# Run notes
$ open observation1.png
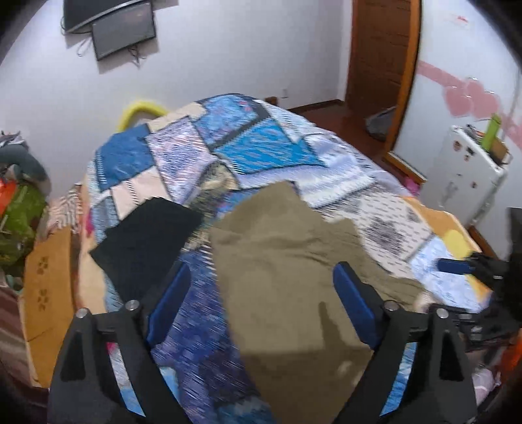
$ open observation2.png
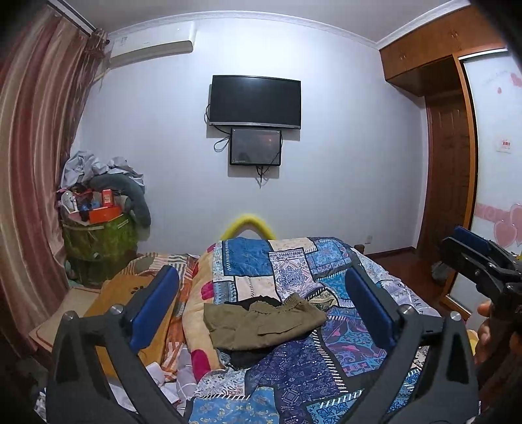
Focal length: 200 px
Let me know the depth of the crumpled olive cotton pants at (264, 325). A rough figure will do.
48 centimetres.
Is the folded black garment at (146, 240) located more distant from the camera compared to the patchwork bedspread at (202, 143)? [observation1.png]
No.
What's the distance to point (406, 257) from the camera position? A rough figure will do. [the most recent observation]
197 centimetres.
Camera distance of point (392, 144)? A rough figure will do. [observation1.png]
121 centimetres.
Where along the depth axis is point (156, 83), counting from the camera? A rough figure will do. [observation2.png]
130 centimetres.
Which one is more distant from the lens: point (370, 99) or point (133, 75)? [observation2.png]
Point (370, 99).
